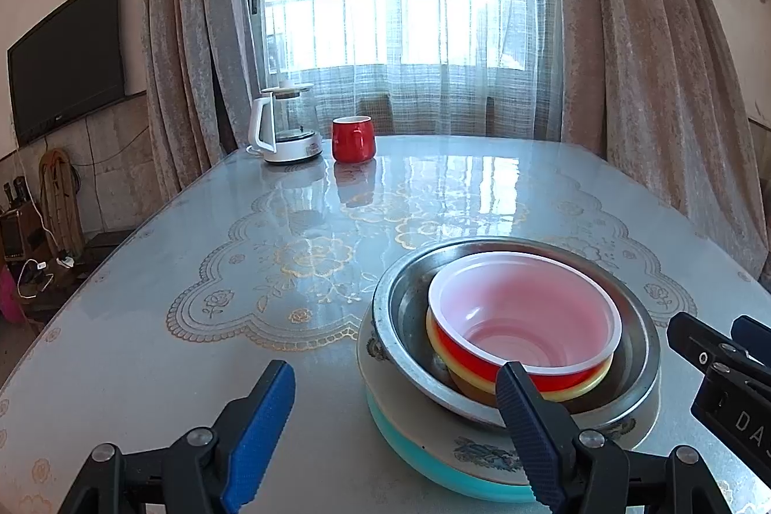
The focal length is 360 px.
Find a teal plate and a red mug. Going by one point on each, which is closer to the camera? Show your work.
Teal plate: pixel (456, 484), depth ≈ 16.2 cm
Red mug: pixel (353, 132), depth ≈ 65.1 cm
Depths: 16.2 < 65.1
Answer: teal plate
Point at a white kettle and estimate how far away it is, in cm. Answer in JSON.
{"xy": [291, 146], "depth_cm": 68.6}
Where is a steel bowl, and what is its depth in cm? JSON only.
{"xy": [401, 295], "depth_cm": 21.3}
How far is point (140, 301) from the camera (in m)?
0.33
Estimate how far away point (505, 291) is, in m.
0.24
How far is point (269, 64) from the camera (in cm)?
104.3
